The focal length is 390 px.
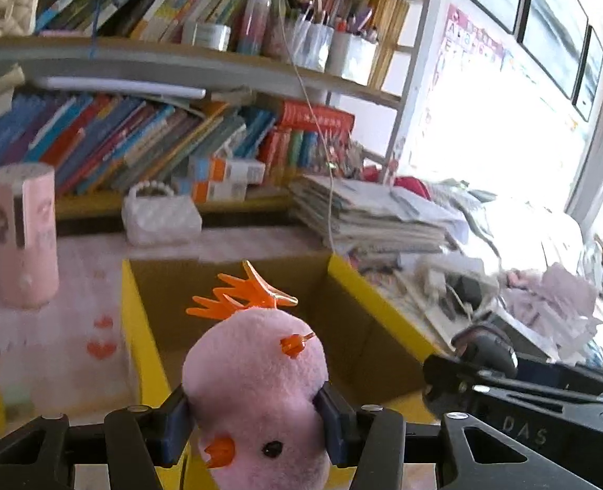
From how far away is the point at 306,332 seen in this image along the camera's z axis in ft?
0.420

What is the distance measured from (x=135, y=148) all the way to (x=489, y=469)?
2.388 ft

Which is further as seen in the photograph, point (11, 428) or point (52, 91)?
point (52, 91)

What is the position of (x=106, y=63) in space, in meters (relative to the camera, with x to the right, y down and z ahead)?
(-0.351, -0.356, 0.616)

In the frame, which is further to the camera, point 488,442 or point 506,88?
point 506,88

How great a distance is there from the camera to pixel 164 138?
2.270 ft

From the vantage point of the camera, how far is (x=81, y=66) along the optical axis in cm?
58.6

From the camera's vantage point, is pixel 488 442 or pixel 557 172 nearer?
pixel 488 442

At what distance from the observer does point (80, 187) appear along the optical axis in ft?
2.071

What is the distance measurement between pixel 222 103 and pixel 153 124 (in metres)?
0.142

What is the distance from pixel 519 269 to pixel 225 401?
1.921 metres

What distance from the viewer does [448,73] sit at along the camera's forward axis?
1.351 meters

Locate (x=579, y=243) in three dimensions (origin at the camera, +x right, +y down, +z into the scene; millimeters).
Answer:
(2225, -94, 2564)

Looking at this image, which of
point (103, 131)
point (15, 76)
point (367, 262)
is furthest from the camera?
point (367, 262)

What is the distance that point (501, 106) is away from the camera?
1.636 meters

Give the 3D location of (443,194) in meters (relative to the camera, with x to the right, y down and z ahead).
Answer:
(0.508, -0.187, 1.333)

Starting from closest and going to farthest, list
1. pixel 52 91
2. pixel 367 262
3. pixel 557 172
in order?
pixel 52 91, pixel 367 262, pixel 557 172

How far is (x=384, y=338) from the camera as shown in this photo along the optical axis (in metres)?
0.379

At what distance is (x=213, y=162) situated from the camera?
71.6 cm

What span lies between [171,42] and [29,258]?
45.5 centimetres

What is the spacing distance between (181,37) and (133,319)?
0.551m

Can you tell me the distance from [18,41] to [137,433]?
23.77 inches

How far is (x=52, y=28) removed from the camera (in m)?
0.463
